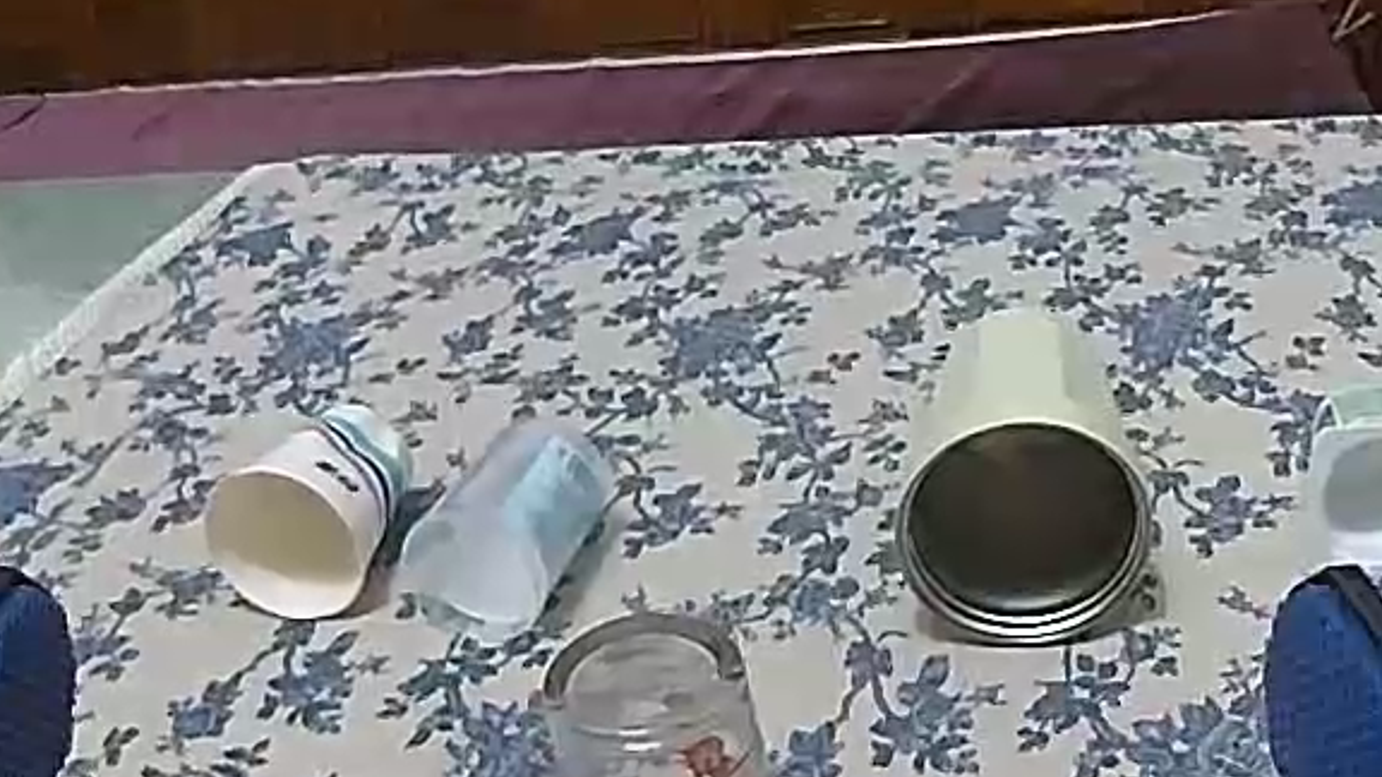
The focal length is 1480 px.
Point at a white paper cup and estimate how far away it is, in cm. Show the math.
Pixel: (296, 523)
Edge pixels: (271, 447), (363, 584)
Span in the image = √((363 − 271)² + (584 − 447)²) = 165 px
Actual span ≈ 6.6 cm
Depth = focal length × actual span / span in the image = 1480 × 6.6 / 165 = 59.2 cm
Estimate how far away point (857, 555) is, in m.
0.58
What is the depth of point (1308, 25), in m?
1.41
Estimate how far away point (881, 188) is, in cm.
91.9
